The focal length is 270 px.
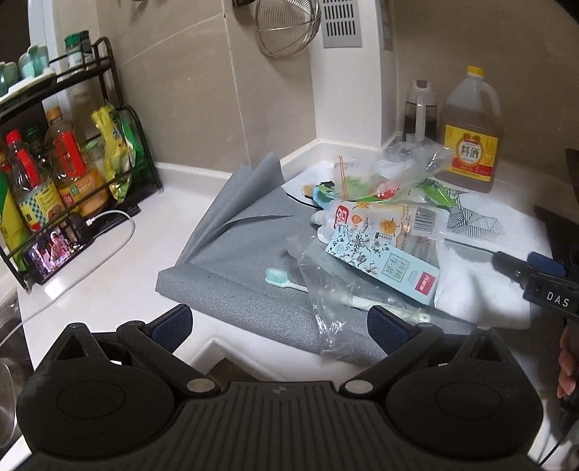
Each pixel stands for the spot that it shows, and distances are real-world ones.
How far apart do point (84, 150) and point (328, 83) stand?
0.538 m

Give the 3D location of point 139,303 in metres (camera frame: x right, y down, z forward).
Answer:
(-0.200, 0.084, 0.335)

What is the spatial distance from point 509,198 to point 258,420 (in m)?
0.631

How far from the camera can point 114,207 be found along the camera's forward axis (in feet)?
1.685

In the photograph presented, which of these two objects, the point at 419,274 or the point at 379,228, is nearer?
the point at 419,274

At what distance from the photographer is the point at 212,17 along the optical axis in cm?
28.8

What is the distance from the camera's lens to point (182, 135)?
0.488 metres

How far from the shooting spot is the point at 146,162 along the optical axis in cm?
54.7

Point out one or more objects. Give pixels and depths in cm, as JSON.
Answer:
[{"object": "white paper tissue", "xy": [477, 290], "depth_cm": 26.9}, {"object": "white drink pouch", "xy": [380, 221], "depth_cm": 33.5}, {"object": "dark dispenser", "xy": [419, 108], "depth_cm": 43.5}, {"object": "light-blue carton", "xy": [383, 272], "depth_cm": 28.7}, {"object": "teal toothbrush", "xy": [278, 277], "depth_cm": 31.0}, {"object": "grey mat", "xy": [235, 290], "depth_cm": 30.0}]

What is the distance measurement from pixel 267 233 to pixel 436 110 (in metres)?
0.438

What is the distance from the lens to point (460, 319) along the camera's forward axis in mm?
244

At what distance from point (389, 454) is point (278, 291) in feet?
0.866

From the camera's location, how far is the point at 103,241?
47.1 cm

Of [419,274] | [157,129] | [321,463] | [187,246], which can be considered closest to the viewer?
[321,463]

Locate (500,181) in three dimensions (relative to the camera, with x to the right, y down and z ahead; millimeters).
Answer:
(515, -146, 474)

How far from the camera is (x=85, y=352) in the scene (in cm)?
6.7

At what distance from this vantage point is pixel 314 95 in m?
0.520

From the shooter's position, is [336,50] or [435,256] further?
[336,50]
